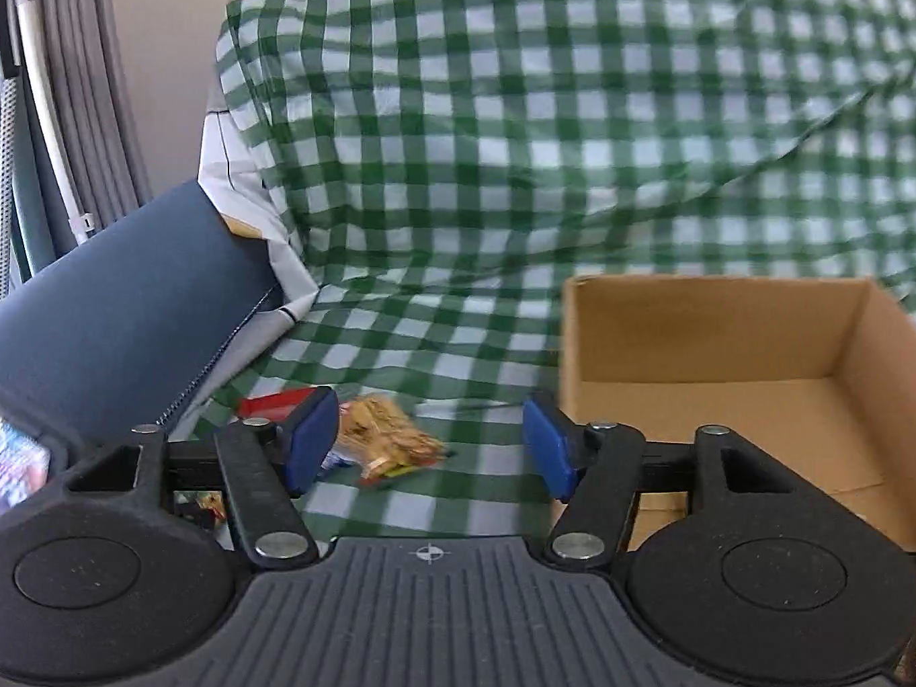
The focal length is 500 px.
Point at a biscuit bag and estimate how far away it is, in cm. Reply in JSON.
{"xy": [386, 436], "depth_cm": 37.3}
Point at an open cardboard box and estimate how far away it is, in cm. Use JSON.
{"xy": [705, 329], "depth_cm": 35.8}
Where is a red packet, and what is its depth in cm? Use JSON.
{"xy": [271, 406], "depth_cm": 43.7}
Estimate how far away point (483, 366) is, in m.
0.473
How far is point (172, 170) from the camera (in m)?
0.929
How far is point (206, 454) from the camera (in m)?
0.083
